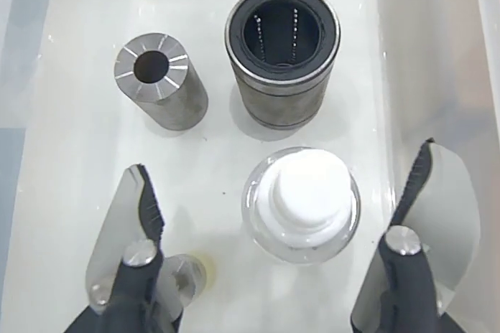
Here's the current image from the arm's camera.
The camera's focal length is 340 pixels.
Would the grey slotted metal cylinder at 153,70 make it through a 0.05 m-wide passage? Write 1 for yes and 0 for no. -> 1
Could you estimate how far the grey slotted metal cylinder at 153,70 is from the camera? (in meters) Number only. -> 0.178
